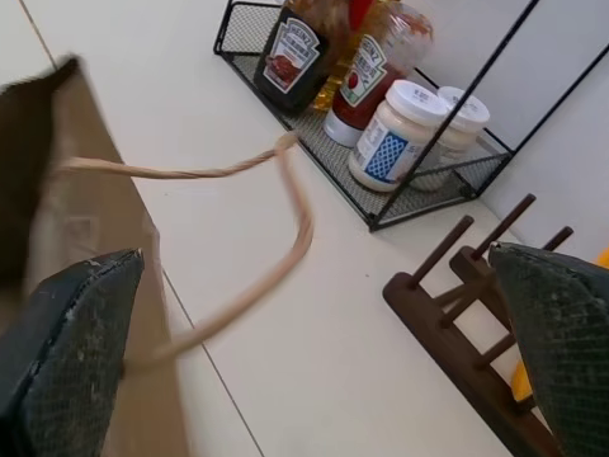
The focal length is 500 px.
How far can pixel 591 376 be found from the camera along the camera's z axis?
75mm

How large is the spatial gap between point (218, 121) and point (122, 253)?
404mm

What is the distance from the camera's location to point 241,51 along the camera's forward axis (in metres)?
0.597

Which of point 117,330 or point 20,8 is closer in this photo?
point 117,330

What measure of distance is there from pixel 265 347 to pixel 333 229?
14.5 centimetres

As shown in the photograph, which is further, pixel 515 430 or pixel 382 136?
pixel 382 136

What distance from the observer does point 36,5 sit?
0.493 metres

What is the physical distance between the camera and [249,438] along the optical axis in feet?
0.905

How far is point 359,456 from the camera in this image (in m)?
0.298

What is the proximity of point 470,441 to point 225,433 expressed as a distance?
6.70 inches

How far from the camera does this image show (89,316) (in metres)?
0.073

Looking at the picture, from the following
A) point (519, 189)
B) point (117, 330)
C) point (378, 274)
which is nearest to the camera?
point (117, 330)

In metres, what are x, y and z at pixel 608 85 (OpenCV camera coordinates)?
(0.276, -0.130, 0.470)

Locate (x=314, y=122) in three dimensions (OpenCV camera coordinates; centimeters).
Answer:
(1.0, -11.7, 55.0)

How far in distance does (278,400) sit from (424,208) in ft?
0.933

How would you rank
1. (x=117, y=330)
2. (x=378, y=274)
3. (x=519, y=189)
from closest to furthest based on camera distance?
(x=117, y=330), (x=378, y=274), (x=519, y=189)

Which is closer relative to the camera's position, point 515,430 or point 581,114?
point 515,430

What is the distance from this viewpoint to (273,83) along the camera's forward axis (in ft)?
1.718

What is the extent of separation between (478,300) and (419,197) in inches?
5.09

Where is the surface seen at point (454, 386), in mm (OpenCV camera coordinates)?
(108, 114, 370)

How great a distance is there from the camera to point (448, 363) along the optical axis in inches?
14.61

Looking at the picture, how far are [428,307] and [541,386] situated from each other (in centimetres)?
30.6

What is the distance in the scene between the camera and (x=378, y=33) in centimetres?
47.6
